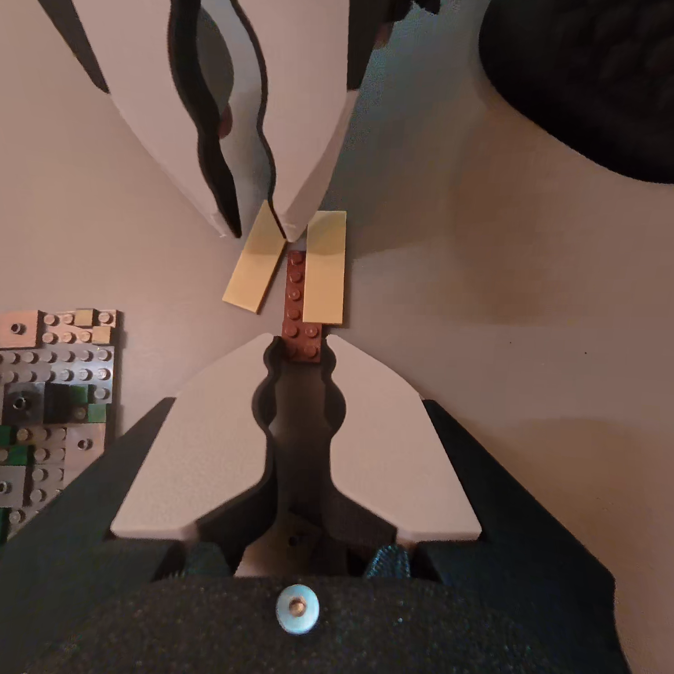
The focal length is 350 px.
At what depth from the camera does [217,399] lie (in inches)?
3.50

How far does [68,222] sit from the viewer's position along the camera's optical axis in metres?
0.155

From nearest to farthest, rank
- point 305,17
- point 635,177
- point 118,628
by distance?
point 118,628 → point 305,17 → point 635,177

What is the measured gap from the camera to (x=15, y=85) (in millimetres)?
169

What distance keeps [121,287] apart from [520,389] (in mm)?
173

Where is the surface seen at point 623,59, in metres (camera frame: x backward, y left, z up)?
(-0.157, -0.107, 0.105)

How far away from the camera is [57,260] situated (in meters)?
0.151

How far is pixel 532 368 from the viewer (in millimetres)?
149

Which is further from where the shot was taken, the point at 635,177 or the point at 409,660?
the point at 635,177

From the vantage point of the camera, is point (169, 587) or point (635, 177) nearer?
point (169, 587)

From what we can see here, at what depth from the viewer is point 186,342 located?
14.6 centimetres

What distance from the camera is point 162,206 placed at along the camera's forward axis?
0.159 m

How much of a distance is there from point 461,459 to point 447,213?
11.6 centimetres

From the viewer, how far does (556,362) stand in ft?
0.491

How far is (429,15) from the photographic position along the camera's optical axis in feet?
0.598

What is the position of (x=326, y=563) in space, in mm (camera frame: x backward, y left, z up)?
(-129, 5, -88)

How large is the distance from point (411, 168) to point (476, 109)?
4.0cm

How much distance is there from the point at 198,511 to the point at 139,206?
0.148 meters

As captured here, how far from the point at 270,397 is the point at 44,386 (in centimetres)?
9.2

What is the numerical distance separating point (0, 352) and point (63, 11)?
0.127m

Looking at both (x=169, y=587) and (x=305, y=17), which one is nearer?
(x=169, y=587)

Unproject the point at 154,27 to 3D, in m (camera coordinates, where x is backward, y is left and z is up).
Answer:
(-0.088, 0.045, 0.074)

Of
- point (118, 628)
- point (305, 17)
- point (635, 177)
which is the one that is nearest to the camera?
point (118, 628)
